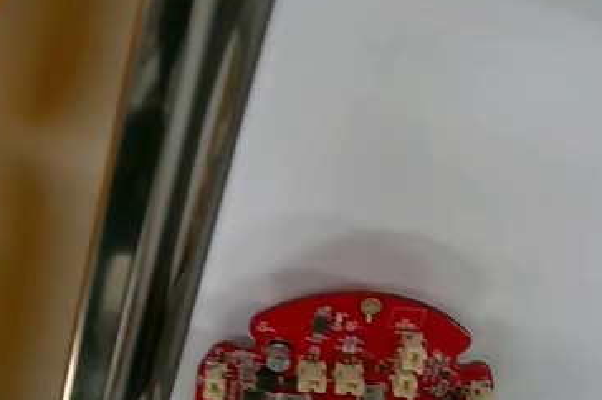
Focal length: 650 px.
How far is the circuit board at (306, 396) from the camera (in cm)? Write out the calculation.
Real size ≈ 9.1 cm
Opposite edges: (195, 396), (492, 396)
Apparent size = 492 - 195 = 297 px
Distance = focal length × real size / apparent size = 650 × 9.1 / 297 = 19.9 cm
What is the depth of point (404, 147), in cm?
18.6
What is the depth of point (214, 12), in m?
0.149
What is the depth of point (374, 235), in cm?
19.4
